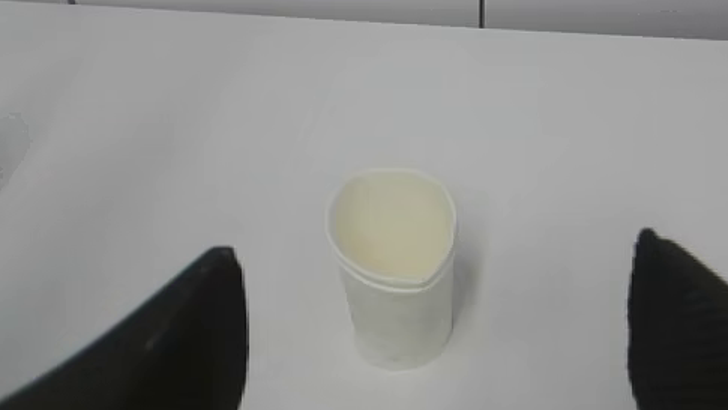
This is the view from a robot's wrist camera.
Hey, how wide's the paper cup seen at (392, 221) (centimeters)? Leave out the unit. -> 5.3
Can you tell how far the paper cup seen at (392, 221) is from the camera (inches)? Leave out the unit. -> 15.8
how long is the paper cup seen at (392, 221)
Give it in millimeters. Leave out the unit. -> 105
